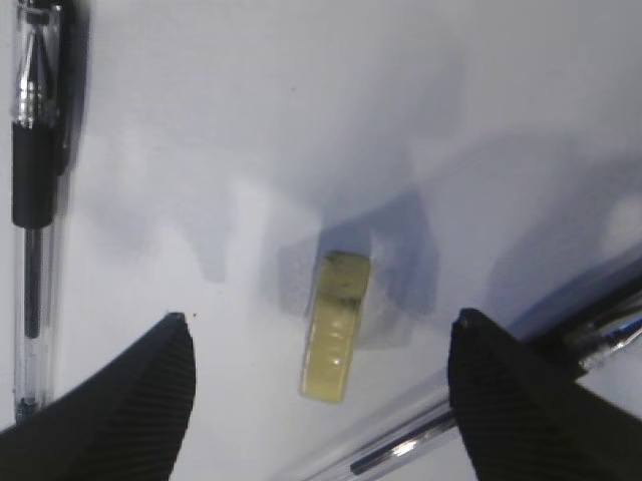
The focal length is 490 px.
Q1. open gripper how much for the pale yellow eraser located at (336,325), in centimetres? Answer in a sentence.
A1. The width across the pale yellow eraser located at (336,325) works out to 1.1 centimetres.

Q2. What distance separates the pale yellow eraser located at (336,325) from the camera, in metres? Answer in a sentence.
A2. Along the camera's viewing axis, the pale yellow eraser located at (336,325) is 0.116 metres out.

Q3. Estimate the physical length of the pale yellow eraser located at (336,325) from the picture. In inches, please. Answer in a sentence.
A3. Taking its longest dimension, the pale yellow eraser located at (336,325) measures about 1.5 inches.

